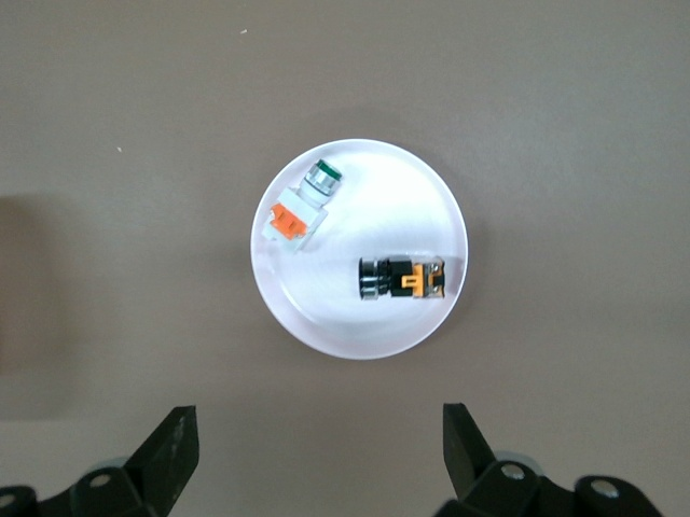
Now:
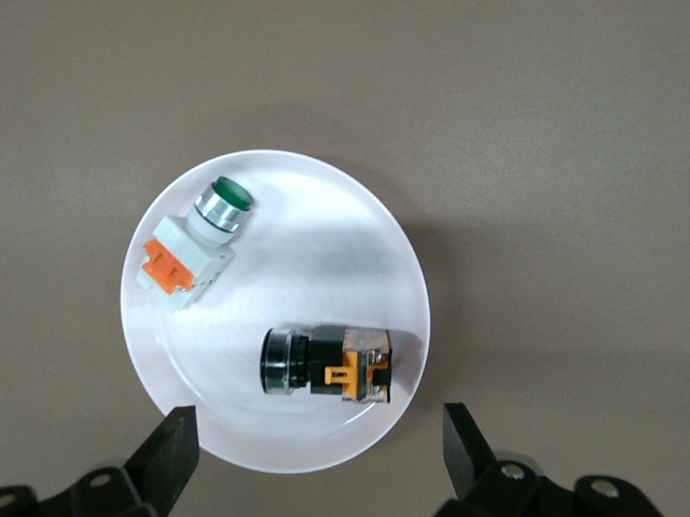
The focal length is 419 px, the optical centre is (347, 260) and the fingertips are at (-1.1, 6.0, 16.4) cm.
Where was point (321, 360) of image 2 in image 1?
[399, 271]
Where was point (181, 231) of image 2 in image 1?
[297, 196]
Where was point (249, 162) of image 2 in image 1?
[338, 148]
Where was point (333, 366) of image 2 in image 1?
[407, 275]
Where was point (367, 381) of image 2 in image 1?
[429, 284]
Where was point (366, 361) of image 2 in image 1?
[428, 270]
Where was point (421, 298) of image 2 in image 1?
[460, 232]
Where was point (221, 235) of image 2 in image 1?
[323, 198]
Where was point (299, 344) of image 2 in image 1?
[382, 264]
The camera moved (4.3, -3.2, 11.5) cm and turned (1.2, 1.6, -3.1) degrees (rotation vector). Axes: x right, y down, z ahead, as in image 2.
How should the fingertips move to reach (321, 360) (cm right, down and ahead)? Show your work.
In image 1: (399, 271)
Lens distortion: small
With the camera's turn undone = (399, 271) rotated by (-1.2, -1.6, 3.1) degrees = (386, 282)
Disparity in y = 282 - 360 = -78 px
Pixels from centre = 282 - 260 = 22 px
Depth = (focal length × move down - pixels from centre × move ahead) / disparity = (419 × (-3.2) - 22 × 11.5) / (-78) = (-1340.8 - 253) / (-78) = -1593.8 / (-78) = 20.4 cm
Right of the camera = (x - centre x) × depth / focal length = (321 - 347) × 20.4 / 419 = -1.3 cm
Down from the camera = (y - centre y) × depth / focal length = (360 - 260) × 20.4 / 419 = 4.9 cm
Offset = (right, down, depth) - fingertips = (-1.3, 4.9, 20.4) - (-1.1, 6.0, 16.4) = (-0.2, -1.1, 4.0) cm
Between the fingers? no
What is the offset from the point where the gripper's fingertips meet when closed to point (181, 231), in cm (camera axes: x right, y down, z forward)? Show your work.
In image 1: (297, 196)
Lens distortion: small
With the camera's turn undone = (297, 196) rotated by (-1.2, -1.6, 3.1) degrees = (289, 202)
Disparity in x = 289 - 181 = 108 px
Pixels from centre = 289 - 347 = -58 px
Depth = (focal length × move right - pixels from centre × move ahead) / disparity = (419 × 4.3 - (-58) × 11.5) / 108 = (1801.7 - (-667)) / 108 = 2468.7 / 108 = 22.9 cm
Right of the camera = (x - centre x) × depth / focal length = (181 - 347) × 22.9 / 419 = -9.1 cm
Down from the camera = (y - centre y) × depth / focal length = (231 - 260) × 22.9 / 419 = -1.6 cm
Offset = (right, down, depth) - fingertips = (-9.1, -1.6, 22.9) - (-1.1, 6.0, 16.4) = (-8.0, -7.6, 6.5) cm
Between the fingers? no
